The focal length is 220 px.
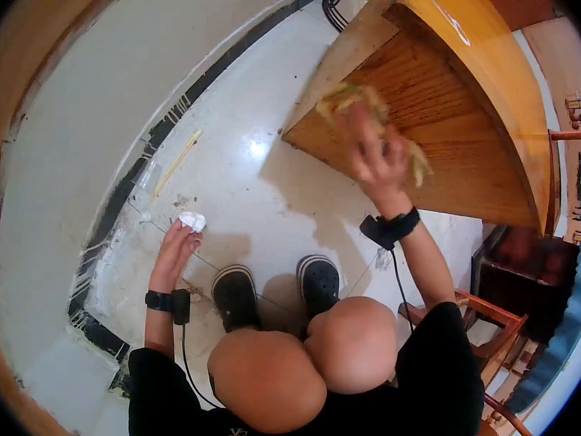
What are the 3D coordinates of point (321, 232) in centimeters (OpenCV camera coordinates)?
(8.4, 3.9, 60.8)

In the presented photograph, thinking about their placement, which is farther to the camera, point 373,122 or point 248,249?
point 248,249

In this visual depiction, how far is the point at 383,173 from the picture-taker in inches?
10.09

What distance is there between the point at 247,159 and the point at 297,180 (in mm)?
141

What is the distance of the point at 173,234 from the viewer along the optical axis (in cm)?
38.9

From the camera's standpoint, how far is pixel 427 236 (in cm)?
31.4

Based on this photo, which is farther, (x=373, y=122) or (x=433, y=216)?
(x=433, y=216)

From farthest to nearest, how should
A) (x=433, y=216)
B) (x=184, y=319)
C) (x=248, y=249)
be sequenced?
1. (x=433, y=216)
2. (x=248, y=249)
3. (x=184, y=319)

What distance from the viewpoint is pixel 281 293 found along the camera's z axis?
0.583 meters

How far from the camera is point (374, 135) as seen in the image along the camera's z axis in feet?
0.739

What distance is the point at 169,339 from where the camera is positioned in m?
0.351

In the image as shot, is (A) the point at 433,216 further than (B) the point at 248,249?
Yes

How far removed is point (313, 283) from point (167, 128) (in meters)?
0.542

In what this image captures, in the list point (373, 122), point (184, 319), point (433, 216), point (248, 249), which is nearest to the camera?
point (373, 122)

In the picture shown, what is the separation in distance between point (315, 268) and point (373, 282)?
25.7 centimetres

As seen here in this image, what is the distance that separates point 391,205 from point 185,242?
39.2cm

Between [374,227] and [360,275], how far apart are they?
360 millimetres

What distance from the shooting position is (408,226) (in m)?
0.318

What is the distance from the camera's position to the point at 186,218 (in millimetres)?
382

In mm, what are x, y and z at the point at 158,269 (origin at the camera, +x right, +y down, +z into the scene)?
(-250, 102, 365)

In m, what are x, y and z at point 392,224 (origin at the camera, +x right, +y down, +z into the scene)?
(0.163, 0.012, 0.330)

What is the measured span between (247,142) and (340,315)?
1.487ft

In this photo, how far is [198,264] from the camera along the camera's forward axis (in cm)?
54.4
